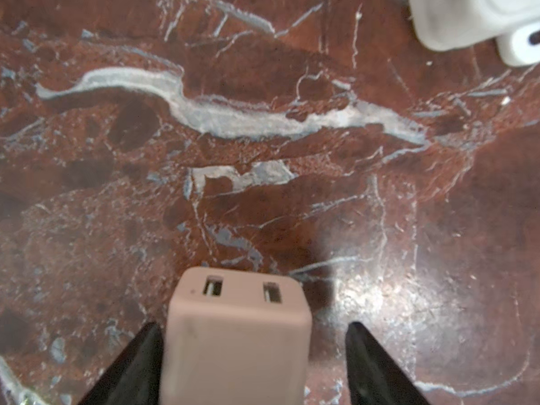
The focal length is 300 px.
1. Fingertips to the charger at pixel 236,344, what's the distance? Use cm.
Around 2.3 centimeters
